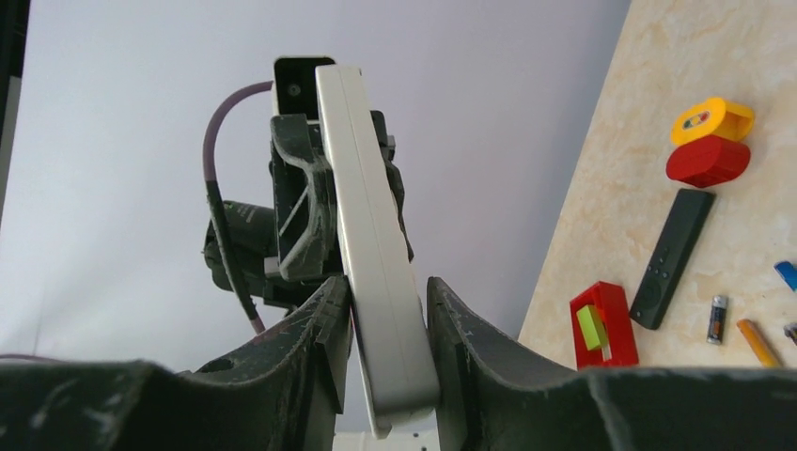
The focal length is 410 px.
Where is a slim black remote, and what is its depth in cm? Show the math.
Position in the image: (693, 202)
Edge pixels: (641, 325), (698, 190)
Size in the image = sqrt((698 - 641)**2 + (325 - 190)**2) = 147 px
Actual size ~ 15.0 cm
Depth = focal length * actual size / size in the image = 410 * 15.0 / 147 = 41.8 cm
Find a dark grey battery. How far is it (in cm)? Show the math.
Position in the image: (721, 300)
Edge pixels: (714, 343), (721, 295)
Size in the image = sqrt((721 - 714)**2 + (343 - 295)**2) = 49 px
Actual size ~ 4.2 cm
Depth = focal length * actual size / size in the image = 410 * 4.2 / 49 = 35.1 cm
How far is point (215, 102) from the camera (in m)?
0.685
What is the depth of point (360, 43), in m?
0.683
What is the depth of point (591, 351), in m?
0.496
